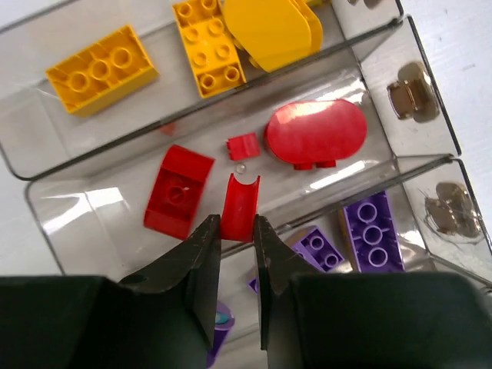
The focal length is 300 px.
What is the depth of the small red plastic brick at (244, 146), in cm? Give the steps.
Real size ≈ 2.1 cm
Edge pixels: (229, 150), (258, 143)
Apparent size = √((258 − 229)² + (150 − 143)²) = 30 px
Distance from the camera = focal length × real size ÷ apparent size = 300 × 2.1 ÷ 30 = 21.0 cm
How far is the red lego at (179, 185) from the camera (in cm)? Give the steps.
Real size ≈ 5.8 cm
Edge pixels: (163, 232), (191, 152)
Apparent size = √((191 − 163)² + (232 − 152)²) = 85 px
Distance from the camera = focal length × real size ÷ apparent size = 300 × 5.8 ÷ 85 = 20.5 cm
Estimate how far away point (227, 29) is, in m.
0.193
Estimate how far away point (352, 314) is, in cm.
3.1
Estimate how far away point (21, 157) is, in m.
0.185
